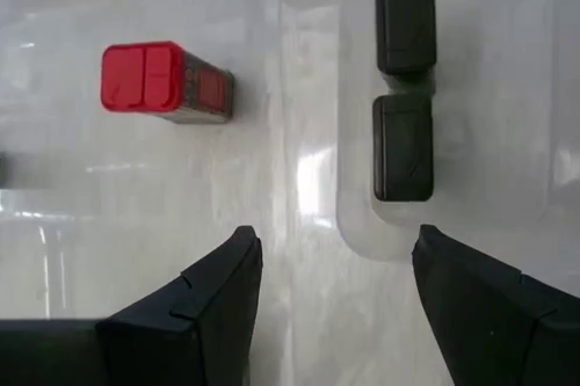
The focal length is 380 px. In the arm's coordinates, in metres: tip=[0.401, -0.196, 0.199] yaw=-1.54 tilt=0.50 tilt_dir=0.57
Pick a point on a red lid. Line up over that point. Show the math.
Red lid: at (142, 66)
Going straight down, the gripper lands at: (380, 225)
Offset right in the picture ≈ -0.133 m
Offset up in the picture ≈ 0.098 m
Picture right, in the arm's axes = (cos(yaw), sin(yaw)) = (cos(-1.54), sin(-1.54)) = (0.031, -1.000)
Picture up, in the arm's axes = (-sin(yaw), cos(yaw)) = (1.000, 0.031)
Move = offset right · picture right + offset up · picture up = -0.133 · (0.031, -1.000) + 0.098 · (1.000, 0.031) = (0.094, 0.136) m
New position = tip + move = (0.401, -0.196) + (0.094, 0.136) = (0.495, -0.060) m
Length of the move = √(0.094² + 0.136²) = 0.165 m
Lined up before moving (within 0.02 m)? 0.165 ≥ 0.02, so no
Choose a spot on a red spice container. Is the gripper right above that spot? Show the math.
Red spice container: at (160, 82)
Going straight down, the gripper lands at: (380, 225)
Offset right in the picture ≈ -0.121 m
Offset up in the picture ≈ 0.088 m
Picture right, in the arm's axes = (cos(yaw), sin(yaw)) = (cos(-1.54), sin(-1.54)) = (0.031, -1.000)
Picture up, in the arm's axes = (-sin(yaw), cos(yaw)) = (1.000, 0.031)
Move = offset right · picture right + offset up · picture up = -0.121 · (0.031, -1.000) + 0.088 · (1.000, 0.031) = (0.084, 0.124) m
New position = tip + move = (0.401, -0.196) + (0.084, 0.124) = (0.485, -0.072) m
Length of the move = √(0.084² + 0.124²) = 0.150 m
Lined up (within 0.02 m)? 0.150 ≥ 0.02, so no
